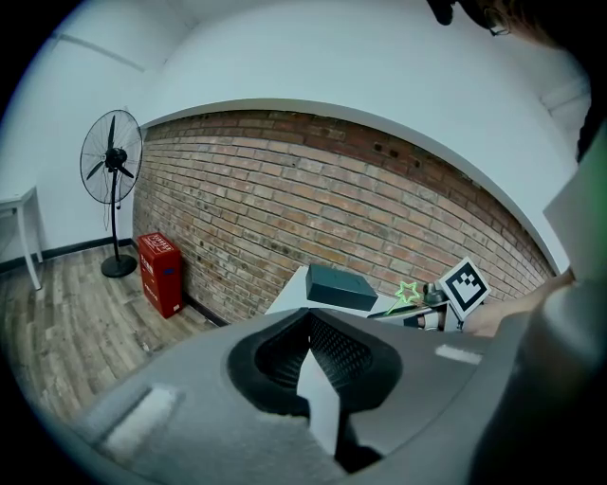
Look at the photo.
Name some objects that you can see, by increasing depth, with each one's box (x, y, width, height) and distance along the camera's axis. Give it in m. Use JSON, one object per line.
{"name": "dark green box", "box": [306, 264, 71, 47], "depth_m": 0.430}
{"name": "white table", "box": [266, 266, 130, 51], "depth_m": 0.439}

